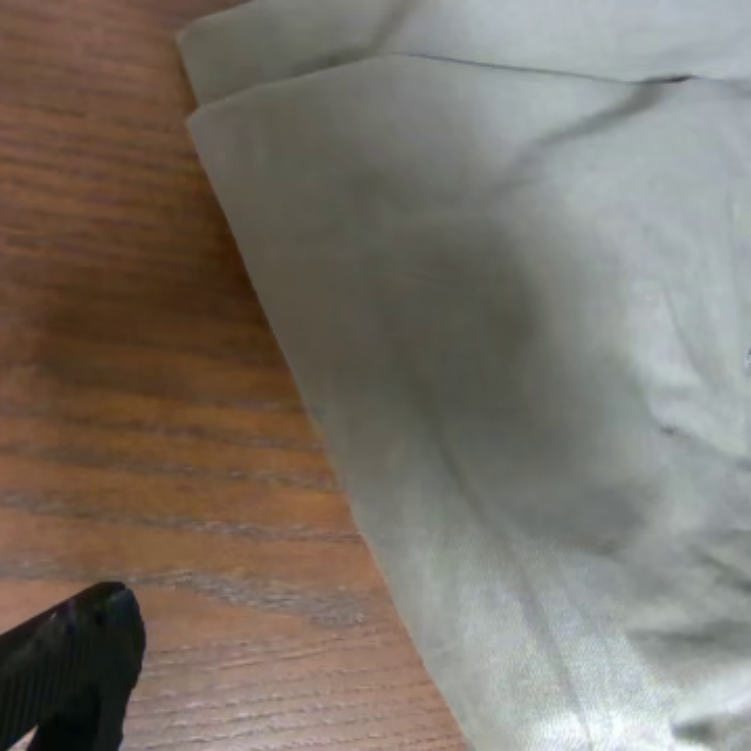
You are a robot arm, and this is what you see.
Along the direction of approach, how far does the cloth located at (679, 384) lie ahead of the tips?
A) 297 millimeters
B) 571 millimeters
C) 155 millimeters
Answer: C)
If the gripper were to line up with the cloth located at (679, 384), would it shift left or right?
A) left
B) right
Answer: B)
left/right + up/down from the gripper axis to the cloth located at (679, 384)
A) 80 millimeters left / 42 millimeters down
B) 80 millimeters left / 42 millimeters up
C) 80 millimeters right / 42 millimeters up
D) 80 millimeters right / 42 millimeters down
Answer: D)
